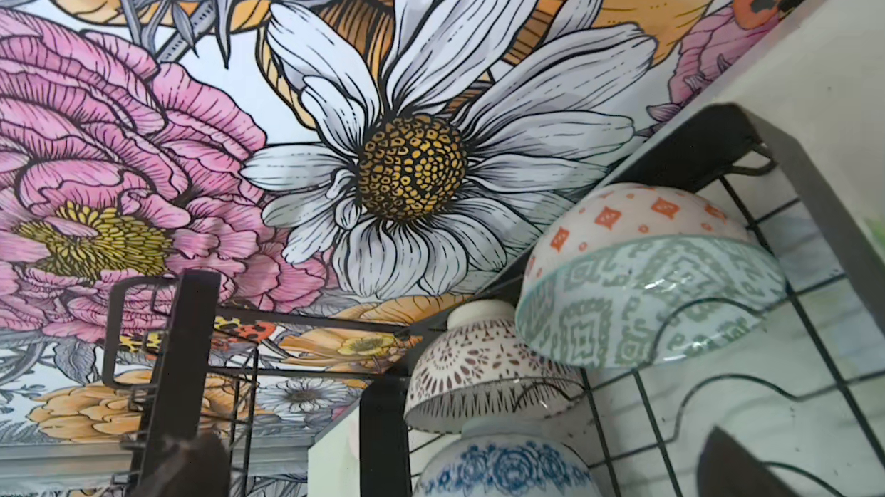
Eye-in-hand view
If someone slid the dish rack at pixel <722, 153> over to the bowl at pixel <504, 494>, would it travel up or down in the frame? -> down
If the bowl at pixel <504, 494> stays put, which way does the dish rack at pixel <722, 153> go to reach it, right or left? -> left
